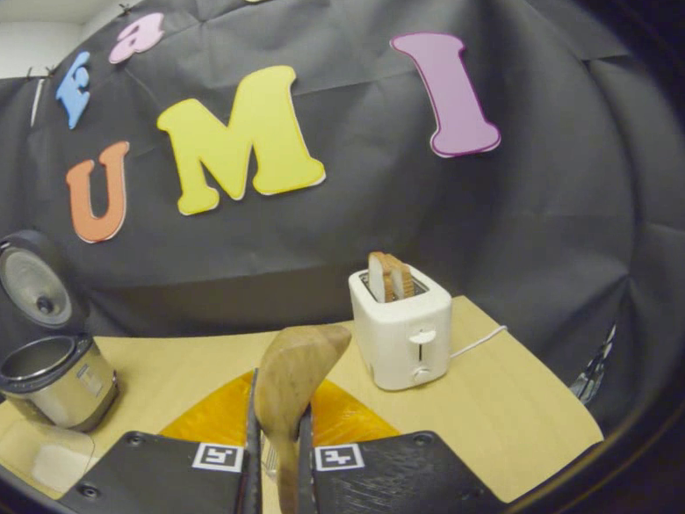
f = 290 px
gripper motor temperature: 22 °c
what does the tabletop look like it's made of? it looks like light wood or a wood-effect board.
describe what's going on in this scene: a gripper is holding a wooden utensil over a light-coloured table, with a toaster with bread sticking out on one side and an open pot-like cooker on the other. behind the table hangs a dark backdrop with colourful letters stuck on it.
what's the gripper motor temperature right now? 22 °c
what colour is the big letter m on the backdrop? yellow
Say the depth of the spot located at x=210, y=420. around 3.3 in
